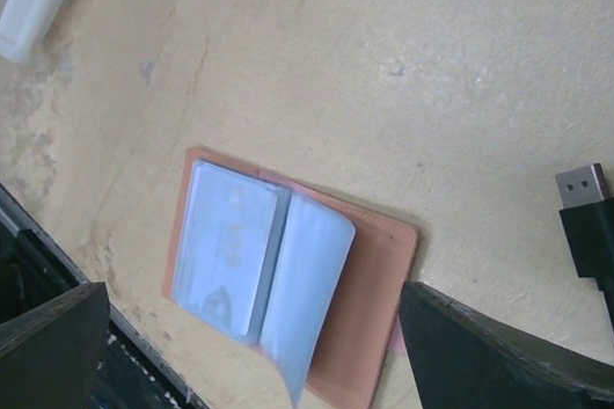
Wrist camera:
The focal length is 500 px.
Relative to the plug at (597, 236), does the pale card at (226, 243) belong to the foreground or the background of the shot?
The background
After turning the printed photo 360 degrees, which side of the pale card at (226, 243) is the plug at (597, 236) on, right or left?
Right
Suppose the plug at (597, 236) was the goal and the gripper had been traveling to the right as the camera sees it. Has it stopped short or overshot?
Stopped short
